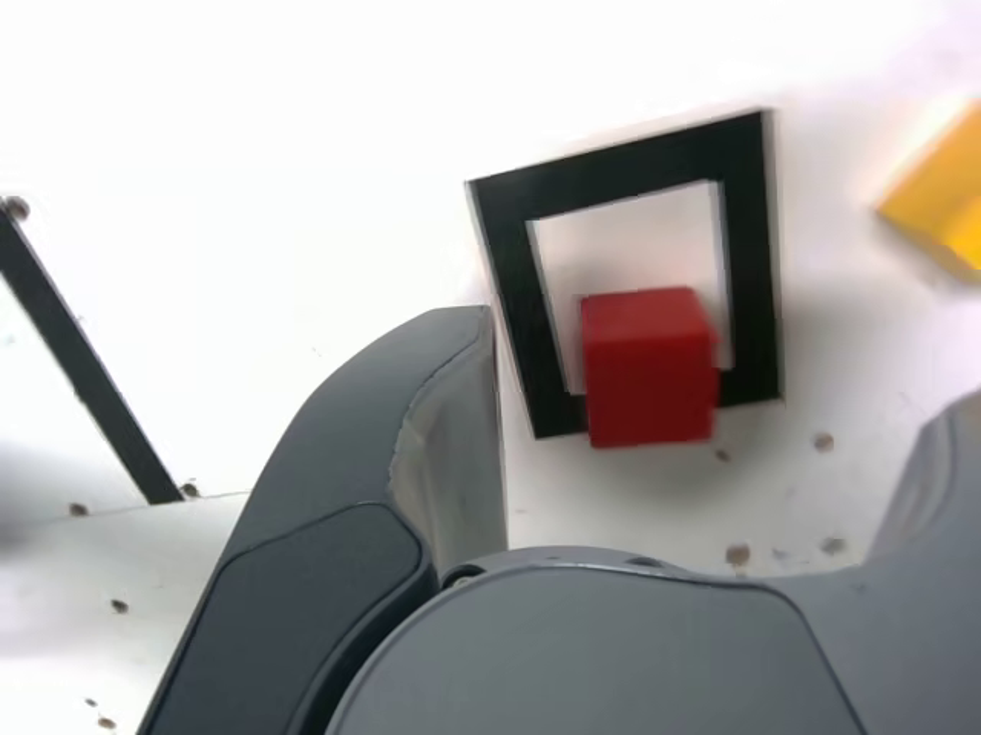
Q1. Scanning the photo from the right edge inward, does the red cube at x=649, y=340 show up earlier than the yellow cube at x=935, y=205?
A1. no

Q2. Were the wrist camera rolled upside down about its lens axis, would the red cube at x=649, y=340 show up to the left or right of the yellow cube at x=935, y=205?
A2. right

